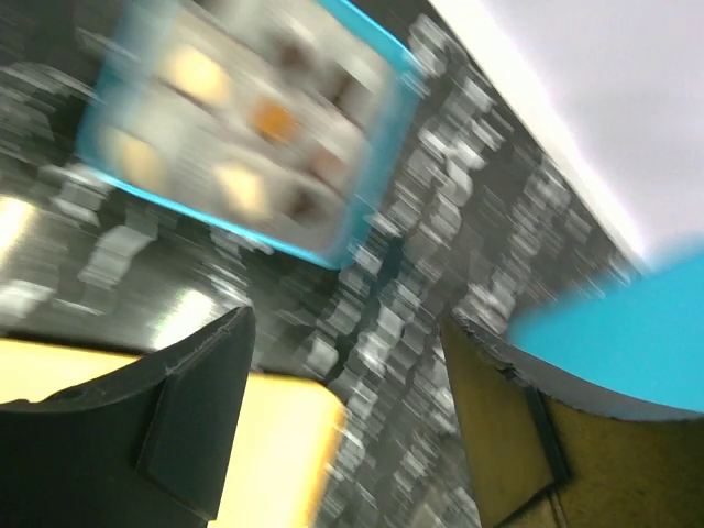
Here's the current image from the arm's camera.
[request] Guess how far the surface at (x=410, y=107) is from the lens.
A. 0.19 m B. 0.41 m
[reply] B
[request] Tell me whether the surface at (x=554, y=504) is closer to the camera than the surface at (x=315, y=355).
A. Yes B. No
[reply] A
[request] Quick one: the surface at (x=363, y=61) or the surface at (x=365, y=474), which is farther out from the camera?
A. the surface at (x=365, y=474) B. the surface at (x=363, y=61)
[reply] A
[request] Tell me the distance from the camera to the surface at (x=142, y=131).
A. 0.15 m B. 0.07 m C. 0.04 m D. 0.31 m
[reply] D
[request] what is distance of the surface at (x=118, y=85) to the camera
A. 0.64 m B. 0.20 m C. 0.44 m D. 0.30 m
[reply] D
